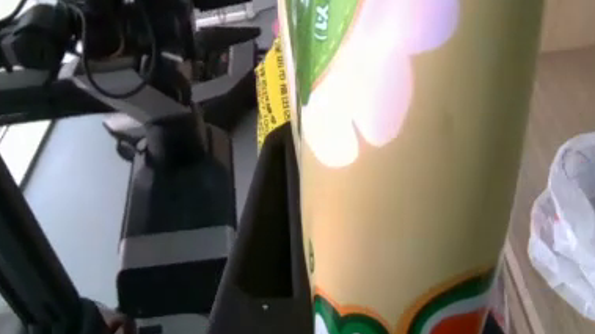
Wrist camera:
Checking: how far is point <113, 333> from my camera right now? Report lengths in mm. It's about 491 millimeters away.
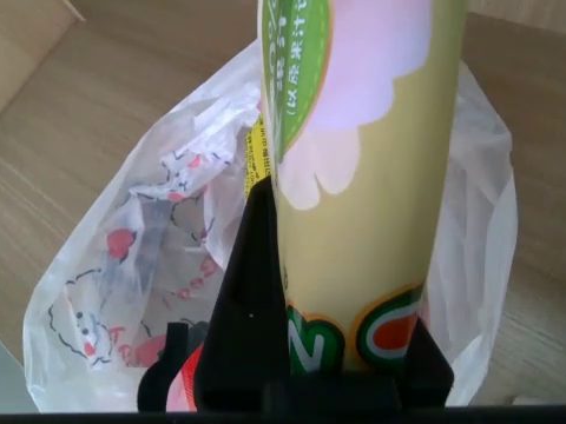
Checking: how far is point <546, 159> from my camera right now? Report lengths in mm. It's about 292 millimeters away.
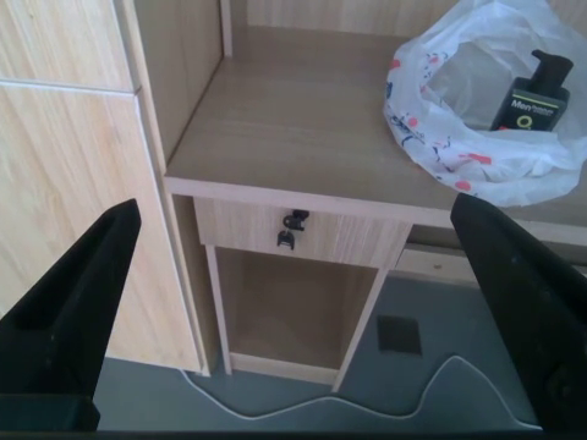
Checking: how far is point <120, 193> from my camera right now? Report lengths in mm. It's about 501 millimeters away.
